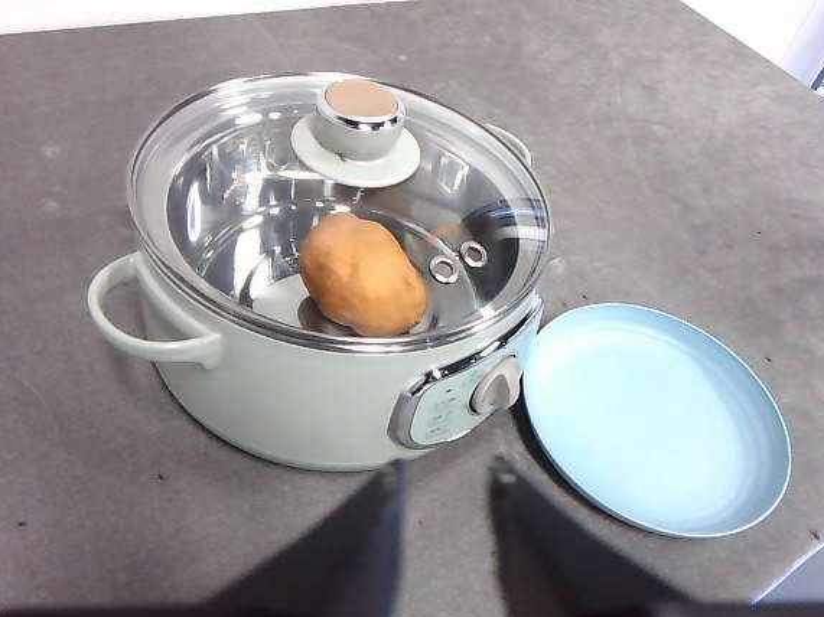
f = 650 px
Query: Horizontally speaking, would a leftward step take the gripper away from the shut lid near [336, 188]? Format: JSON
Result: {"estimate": false}
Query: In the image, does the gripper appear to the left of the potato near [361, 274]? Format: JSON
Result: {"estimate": false}
